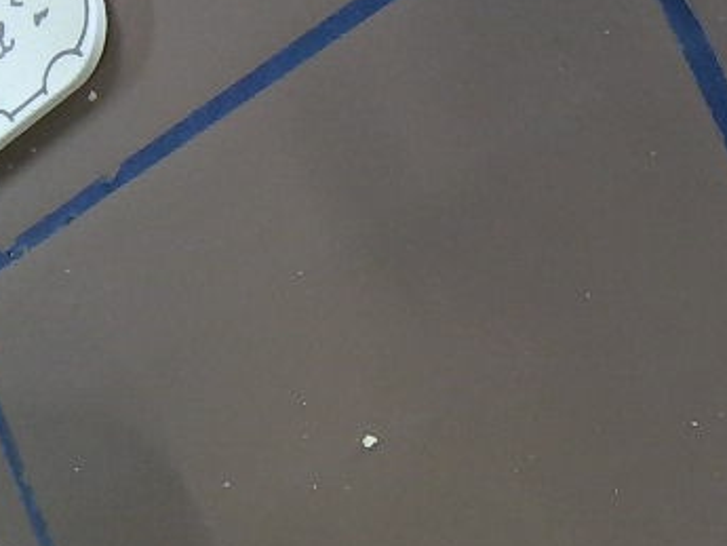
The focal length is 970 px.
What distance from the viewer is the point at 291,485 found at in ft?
1.43

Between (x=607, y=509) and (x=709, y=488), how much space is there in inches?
1.57

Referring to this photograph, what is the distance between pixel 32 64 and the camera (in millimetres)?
494

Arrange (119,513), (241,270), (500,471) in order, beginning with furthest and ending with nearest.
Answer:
1. (119,513)
2. (241,270)
3. (500,471)

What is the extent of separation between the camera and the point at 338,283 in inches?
16.39

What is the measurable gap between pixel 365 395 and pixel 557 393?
0.09 meters

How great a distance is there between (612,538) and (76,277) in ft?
0.94

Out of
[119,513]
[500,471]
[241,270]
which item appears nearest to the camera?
[500,471]

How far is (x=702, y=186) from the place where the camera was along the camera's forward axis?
0.33 meters

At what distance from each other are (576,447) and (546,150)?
0.11 metres

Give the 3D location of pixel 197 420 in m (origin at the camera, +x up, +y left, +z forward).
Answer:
(-0.068, 0.076, 0.461)

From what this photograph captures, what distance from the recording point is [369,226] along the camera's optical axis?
0.41m

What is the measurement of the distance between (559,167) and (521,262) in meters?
0.04

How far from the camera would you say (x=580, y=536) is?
0.37 metres

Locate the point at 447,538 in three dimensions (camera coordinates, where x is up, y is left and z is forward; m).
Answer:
(-0.109, -0.035, 0.397)

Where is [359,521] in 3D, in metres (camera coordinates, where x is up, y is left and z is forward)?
(-0.107, 0.002, 0.419)

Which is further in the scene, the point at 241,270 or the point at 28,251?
the point at 28,251

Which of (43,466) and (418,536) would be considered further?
(43,466)

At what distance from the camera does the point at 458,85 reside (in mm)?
381

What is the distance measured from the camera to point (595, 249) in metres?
0.36

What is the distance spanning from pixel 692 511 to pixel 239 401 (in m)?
0.21

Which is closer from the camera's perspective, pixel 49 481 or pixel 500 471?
pixel 500 471

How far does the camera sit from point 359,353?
16.26 inches
